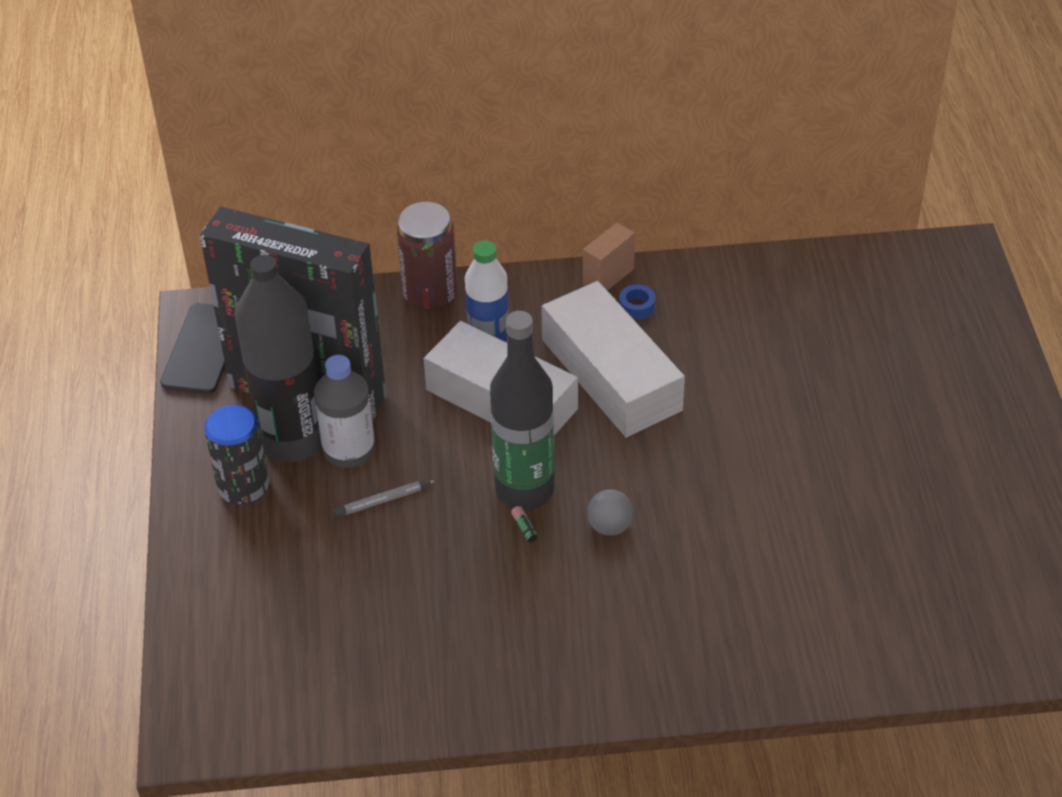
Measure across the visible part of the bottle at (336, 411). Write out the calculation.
Actual span ≈ 6.6 cm
Edges: (318, 414), (370, 407)
Apparent span = sqrt((370 - 318)^2 + (414 - 407)^2) = 52 px
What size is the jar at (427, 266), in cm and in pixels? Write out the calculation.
Actual span ≈ 14.9 cm
Edges: (422, 202), (431, 308)
Apparent span = sqrt((431 - 422)^2 + (308 - 202)^2) = 106 px
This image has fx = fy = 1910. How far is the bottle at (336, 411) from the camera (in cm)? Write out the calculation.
Depth = focal length * actual span / apparent span = 1910 * 6.6 / 52 = 242.4 cm
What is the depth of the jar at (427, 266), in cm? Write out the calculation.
Depth = focal length * actual span / apparent span = 1910 * 14.9 / 106 = 268.5 cm
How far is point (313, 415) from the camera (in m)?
2.425
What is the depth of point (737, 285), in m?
2.665
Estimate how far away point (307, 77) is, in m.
2.845
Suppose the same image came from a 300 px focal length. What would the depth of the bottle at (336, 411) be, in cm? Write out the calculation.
Depth = focal length * actual span / apparent span = 300 * 6.6 / 52 = 38.1 cm
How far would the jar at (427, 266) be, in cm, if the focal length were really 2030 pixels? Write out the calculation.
Depth = focal length * actual span / apparent span = 2030 * 14.9 / 106 = 285.3 cm
